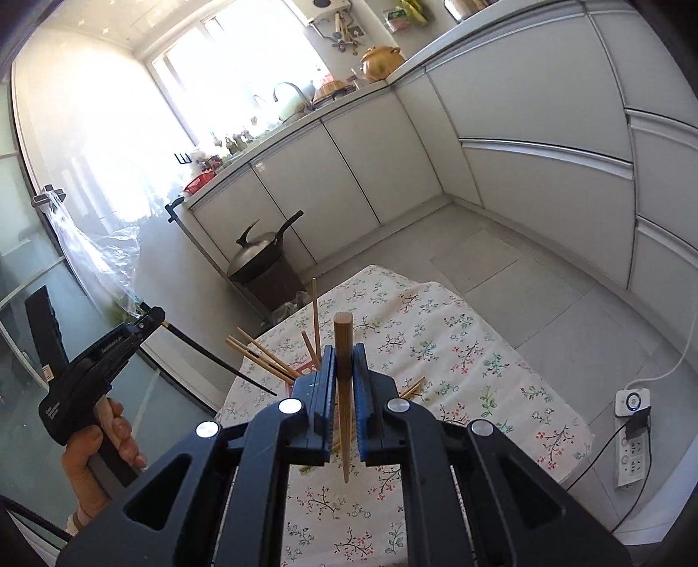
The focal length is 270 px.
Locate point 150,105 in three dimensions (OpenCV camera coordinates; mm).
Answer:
(-1289, -1216, 1104)

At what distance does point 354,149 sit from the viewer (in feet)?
3.888

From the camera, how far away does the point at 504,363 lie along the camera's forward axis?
1.076 feet

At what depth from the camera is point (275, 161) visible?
1161 mm

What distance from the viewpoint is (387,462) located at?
6.5cm

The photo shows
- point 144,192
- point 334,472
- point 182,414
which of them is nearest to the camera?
point 334,472

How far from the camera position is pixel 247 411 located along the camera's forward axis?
533mm

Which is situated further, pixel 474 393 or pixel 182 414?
pixel 182 414

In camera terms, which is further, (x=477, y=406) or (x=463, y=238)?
(x=463, y=238)

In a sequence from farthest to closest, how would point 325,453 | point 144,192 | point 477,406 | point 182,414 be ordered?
point 144,192 → point 182,414 → point 477,406 → point 325,453

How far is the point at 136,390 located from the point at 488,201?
130.6cm

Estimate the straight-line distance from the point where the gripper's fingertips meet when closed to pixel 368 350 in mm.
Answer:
389

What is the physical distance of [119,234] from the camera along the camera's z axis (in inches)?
16.26

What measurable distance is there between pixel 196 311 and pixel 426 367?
873 millimetres

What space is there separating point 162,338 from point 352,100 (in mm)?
1240

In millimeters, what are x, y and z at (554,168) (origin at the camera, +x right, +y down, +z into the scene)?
(534, -307, 477)

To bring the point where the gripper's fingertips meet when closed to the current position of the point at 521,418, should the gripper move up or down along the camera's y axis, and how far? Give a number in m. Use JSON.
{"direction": "down", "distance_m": 0.126}

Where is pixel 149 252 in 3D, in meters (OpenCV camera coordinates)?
(-0.711, -0.132, 0.785)

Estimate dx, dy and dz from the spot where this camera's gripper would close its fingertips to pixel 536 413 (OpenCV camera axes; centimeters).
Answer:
(23.8, 11.9, 11.5)

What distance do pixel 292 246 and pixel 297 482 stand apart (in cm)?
118.8

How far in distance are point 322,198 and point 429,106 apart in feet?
2.242

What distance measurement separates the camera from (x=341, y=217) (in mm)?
1351

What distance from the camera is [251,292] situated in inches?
46.15

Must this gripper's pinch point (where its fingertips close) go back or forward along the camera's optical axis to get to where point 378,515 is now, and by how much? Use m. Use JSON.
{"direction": "forward", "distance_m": 0.118}

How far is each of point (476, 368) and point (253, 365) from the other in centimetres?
53.0

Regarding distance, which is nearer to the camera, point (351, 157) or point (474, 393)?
point (474, 393)

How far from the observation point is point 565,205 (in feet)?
1.682
